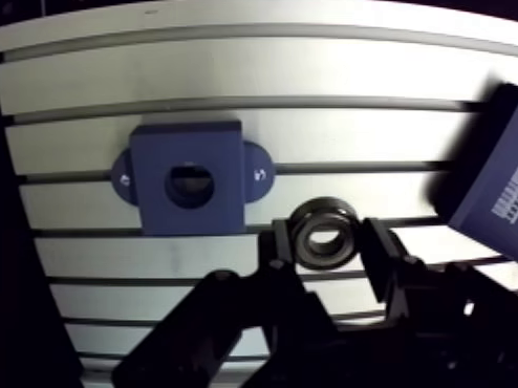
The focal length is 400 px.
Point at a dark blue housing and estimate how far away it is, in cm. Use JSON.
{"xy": [216, 151], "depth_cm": 26.2}
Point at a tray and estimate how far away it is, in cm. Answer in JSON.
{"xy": [505, 141], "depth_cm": 25.7}
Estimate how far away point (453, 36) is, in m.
0.257
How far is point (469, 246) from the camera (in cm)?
33.5
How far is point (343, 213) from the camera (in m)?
0.174
